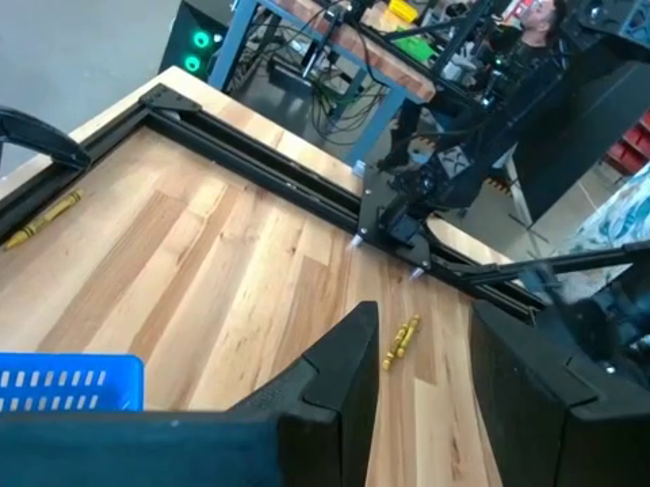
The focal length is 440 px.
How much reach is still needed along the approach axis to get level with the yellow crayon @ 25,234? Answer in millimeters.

Approximately 246 millimetres

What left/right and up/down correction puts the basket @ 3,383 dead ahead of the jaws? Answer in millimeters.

Left 242 millimetres / down 111 millimetres

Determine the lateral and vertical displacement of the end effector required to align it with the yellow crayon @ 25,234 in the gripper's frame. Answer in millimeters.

Left 313 millimetres / down 58 millimetres

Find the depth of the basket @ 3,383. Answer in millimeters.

Approximately 262 millimetres

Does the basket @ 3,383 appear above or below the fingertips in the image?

Below

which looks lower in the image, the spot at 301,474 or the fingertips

The spot at 301,474

